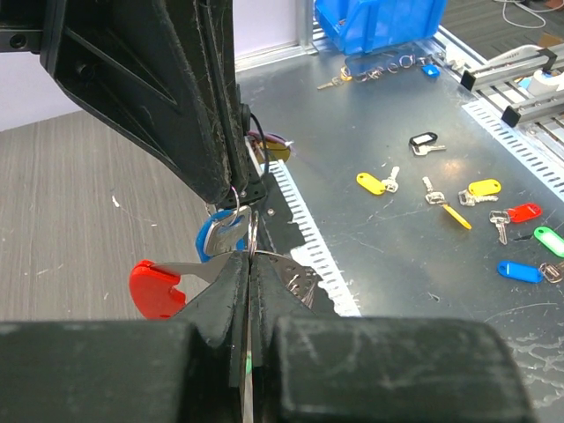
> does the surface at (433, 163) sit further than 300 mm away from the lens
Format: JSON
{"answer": true}
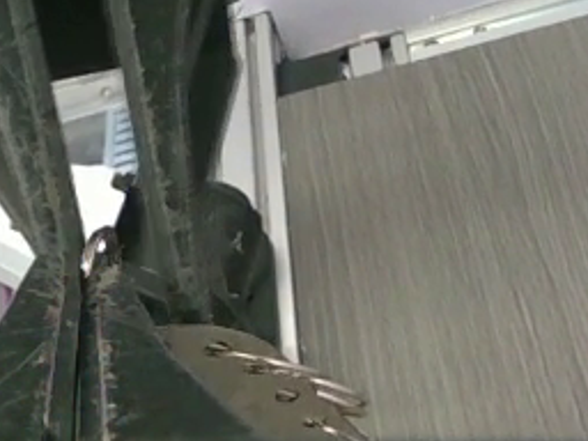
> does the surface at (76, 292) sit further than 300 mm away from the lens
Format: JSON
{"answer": false}
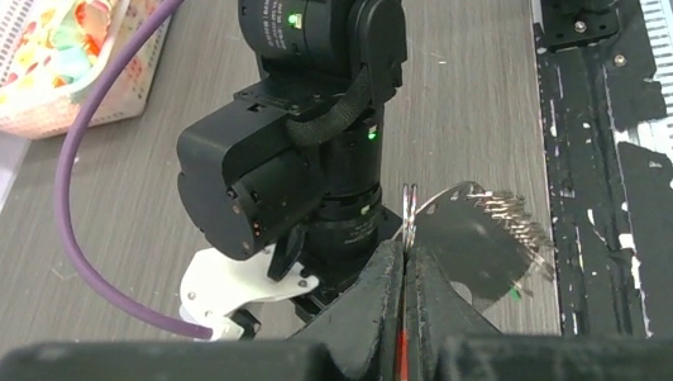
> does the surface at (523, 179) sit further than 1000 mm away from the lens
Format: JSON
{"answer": false}
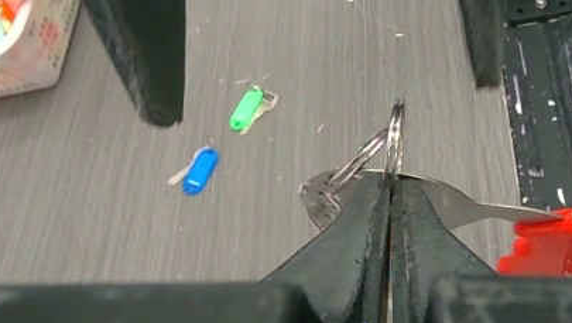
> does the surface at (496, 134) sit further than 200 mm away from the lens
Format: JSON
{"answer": true}
